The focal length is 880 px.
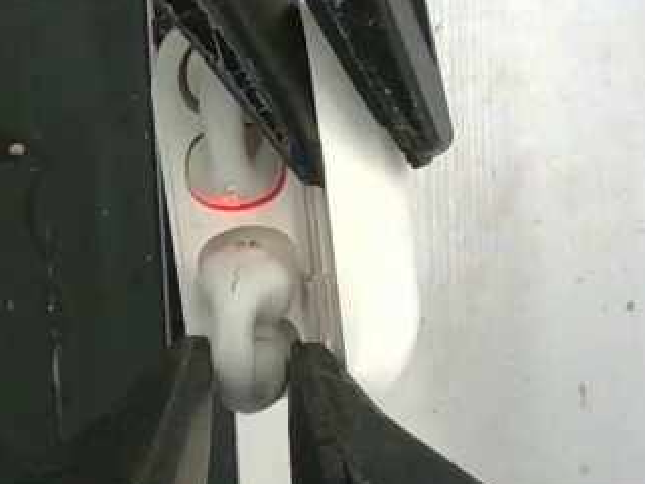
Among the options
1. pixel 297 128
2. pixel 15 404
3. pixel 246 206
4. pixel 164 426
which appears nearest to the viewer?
pixel 164 426

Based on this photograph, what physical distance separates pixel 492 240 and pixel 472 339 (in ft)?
0.184

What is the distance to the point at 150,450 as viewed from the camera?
0.302 ft

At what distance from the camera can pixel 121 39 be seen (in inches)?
18.84

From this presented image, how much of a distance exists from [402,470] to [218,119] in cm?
6.8

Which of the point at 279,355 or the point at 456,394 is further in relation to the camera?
the point at 456,394

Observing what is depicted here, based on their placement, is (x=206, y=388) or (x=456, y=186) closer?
(x=206, y=388)

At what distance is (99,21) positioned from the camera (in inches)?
18.79

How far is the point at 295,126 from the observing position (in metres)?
0.121

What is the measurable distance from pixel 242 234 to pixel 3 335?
1.246 feet

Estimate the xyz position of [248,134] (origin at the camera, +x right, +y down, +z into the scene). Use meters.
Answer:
(-0.012, -0.017, 0.137)

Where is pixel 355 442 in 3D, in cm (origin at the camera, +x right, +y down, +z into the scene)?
(0.3, 2.2, 9.6)

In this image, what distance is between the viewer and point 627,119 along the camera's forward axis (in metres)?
0.494

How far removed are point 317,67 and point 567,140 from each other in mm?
399

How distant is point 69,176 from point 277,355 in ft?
1.203

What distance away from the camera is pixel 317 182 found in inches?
4.99

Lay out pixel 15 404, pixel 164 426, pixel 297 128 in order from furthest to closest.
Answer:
pixel 15 404 → pixel 297 128 → pixel 164 426

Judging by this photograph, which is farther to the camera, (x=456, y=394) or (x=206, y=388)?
(x=456, y=394)

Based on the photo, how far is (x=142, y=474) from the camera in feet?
0.279

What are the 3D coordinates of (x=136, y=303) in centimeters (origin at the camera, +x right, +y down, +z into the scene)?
(-10.5, 3.4, 48.3)

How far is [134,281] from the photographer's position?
48.3 centimetres

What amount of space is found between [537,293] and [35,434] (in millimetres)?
292

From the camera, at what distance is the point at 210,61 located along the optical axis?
0.115 m
